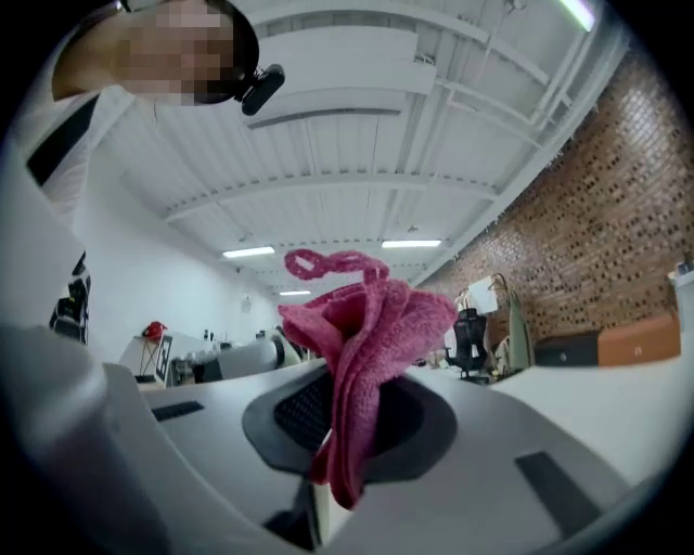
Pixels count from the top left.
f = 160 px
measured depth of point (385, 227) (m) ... 3.14
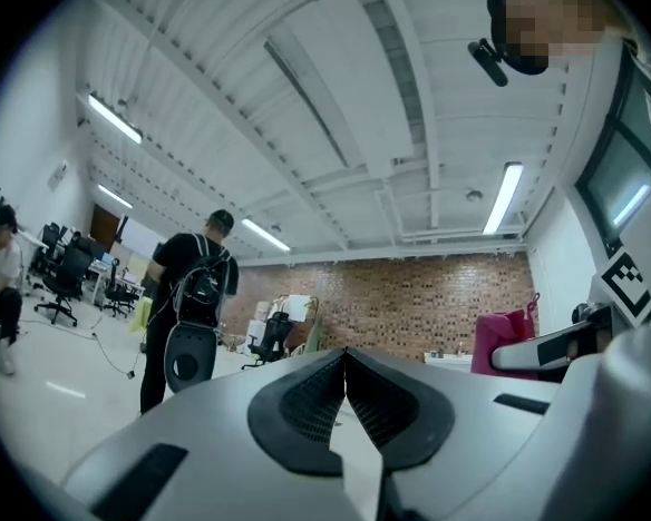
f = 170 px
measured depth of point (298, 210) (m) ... 3.00
